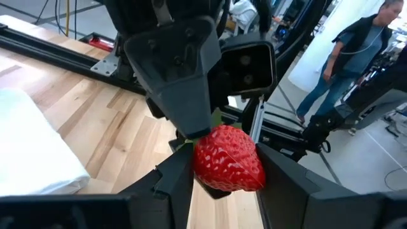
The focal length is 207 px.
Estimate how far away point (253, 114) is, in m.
0.575
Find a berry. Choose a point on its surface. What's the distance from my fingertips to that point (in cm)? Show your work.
Where the fingertips would meet: at (224, 152), depth ≈ 11.0 cm
Berry: at (228, 158), depth ≈ 8.6 cm
Ahead = object depth − fingertip depth = 8.6 − 11.0 = -2.4 cm
Right of the fingertips ≈ 0.0 cm
Down from the fingertips ≈ -0.2 cm
Distance = √(ahead² + right² + down²) = √((-2.4)² + 0.0² + (-0.2)²) = 2.4 cm
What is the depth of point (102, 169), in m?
0.344
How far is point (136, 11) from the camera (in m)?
0.122
